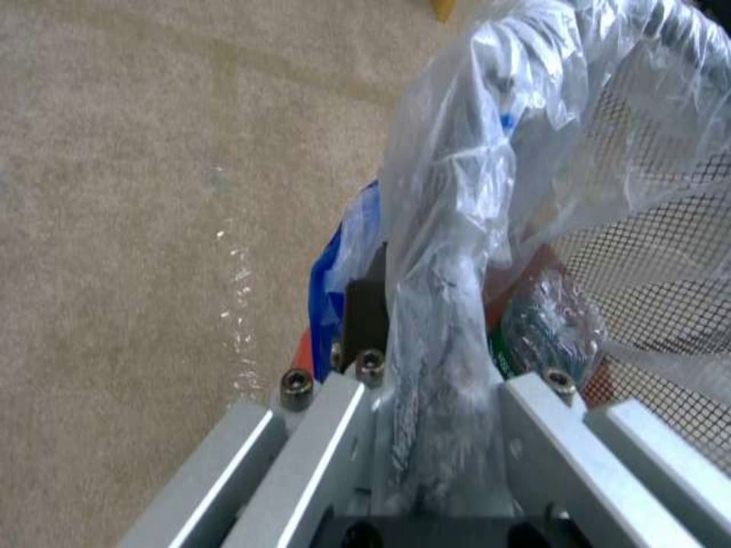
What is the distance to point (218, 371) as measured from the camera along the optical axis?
435 millimetres

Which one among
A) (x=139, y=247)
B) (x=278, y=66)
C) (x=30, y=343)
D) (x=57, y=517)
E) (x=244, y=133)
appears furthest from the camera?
(x=278, y=66)

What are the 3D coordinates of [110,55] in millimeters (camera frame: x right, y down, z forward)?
(-374, -241, 543)

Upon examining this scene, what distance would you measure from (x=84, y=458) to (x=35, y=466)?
1.44 inches

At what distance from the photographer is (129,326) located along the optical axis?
0.42m

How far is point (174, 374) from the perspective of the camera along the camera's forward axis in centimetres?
41.6

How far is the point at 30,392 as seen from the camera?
0.36 m

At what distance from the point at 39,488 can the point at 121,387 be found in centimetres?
8.8

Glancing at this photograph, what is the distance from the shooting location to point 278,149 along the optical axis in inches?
23.63

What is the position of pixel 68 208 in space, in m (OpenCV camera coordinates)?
(-0.353, -0.058, 0.439)

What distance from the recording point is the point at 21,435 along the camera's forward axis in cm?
34.7

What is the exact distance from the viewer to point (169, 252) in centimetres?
46.7

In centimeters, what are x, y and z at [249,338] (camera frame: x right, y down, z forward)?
(-14.4, 6.1, 46.4)

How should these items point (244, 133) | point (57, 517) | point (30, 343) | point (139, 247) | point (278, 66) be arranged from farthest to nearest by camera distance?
1. point (278, 66)
2. point (244, 133)
3. point (139, 247)
4. point (30, 343)
5. point (57, 517)

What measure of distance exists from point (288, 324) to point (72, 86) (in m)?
0.38

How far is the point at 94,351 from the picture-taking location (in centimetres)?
39.5

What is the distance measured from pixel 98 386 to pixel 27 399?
0.06 metres

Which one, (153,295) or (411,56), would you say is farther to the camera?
(411,56)

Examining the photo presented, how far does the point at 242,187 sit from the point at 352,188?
0.18 m

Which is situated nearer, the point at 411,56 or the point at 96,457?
the point at 96,457

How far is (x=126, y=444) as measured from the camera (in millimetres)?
376

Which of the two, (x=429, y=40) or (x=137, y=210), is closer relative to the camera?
(x=137, y=210)

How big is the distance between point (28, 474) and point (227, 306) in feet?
0.71
